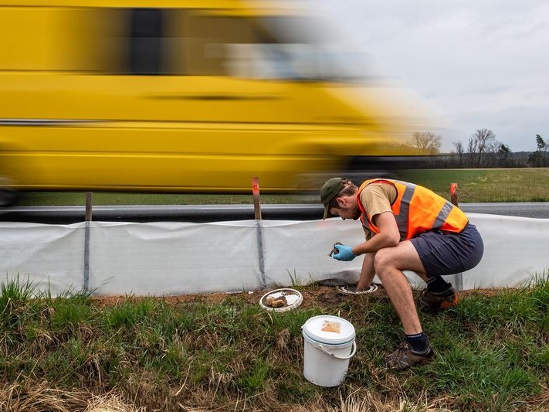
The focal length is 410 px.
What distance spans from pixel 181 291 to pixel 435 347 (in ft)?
7.43

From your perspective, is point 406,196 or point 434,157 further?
point 434,157

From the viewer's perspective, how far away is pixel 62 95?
4451mm

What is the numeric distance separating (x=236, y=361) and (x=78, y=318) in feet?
4.32

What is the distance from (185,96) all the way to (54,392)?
3.05 m

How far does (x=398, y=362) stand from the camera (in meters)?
2.92

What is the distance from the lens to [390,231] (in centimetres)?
285

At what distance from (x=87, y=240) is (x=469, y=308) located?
3.49 metres

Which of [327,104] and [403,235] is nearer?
[403,235]

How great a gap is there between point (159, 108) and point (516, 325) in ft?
13.2

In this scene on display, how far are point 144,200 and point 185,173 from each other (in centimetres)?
836

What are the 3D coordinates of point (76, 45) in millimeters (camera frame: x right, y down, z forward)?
(-2186, -1761, 4494)

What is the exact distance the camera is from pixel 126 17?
176 inches

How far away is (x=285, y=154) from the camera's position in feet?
15.0

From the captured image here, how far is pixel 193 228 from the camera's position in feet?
13.0

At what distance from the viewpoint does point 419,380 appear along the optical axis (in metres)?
2.86

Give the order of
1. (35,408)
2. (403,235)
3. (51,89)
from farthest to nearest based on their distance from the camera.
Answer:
(51,89) > (403,235) > (35,408)

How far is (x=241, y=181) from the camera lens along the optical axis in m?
4.68

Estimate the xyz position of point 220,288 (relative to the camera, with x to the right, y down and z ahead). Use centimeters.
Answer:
(-52, 79, 392)

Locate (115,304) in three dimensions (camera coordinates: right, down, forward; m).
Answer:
(-1.37, 0.85, 3.51)

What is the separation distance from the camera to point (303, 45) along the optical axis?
14.9 feet

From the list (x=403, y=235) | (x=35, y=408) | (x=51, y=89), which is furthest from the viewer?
(x=51, y=89)

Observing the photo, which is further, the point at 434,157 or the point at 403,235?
the point at 434,157
